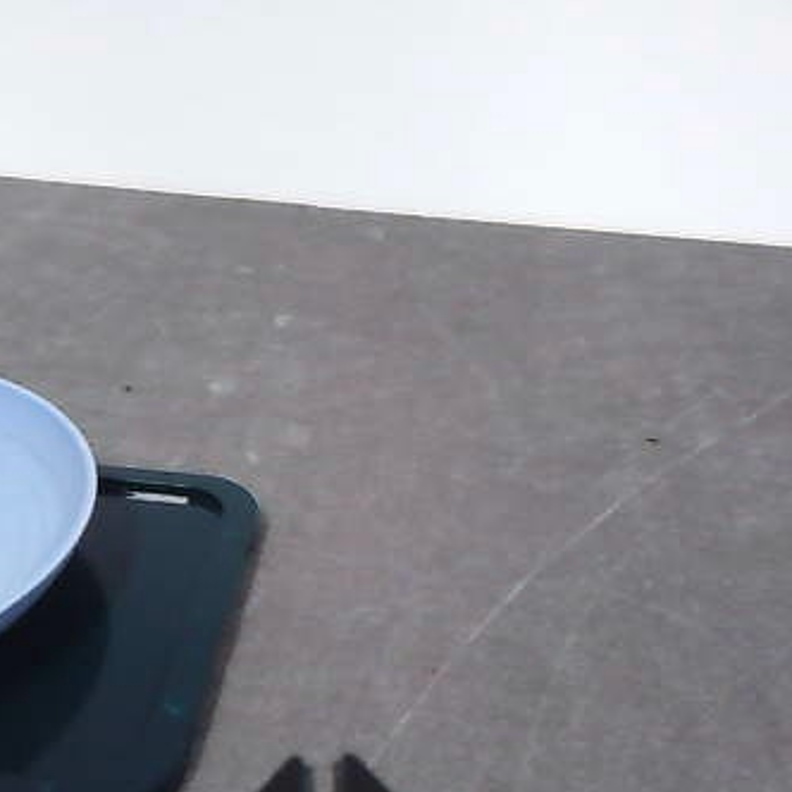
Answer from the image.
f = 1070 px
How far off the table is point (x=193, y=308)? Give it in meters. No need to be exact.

0.00 meters

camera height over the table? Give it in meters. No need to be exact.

0.21 meters

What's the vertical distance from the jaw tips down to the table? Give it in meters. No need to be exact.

0.12 meters

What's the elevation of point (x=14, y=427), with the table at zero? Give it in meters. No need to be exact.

0.03 meters

